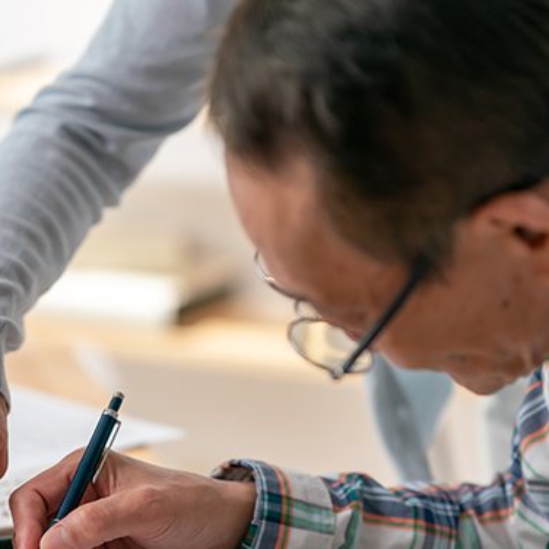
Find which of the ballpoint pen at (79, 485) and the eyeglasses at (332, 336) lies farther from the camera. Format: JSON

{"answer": "eyeglasses"}

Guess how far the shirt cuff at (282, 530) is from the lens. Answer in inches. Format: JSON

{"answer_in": 38.4}

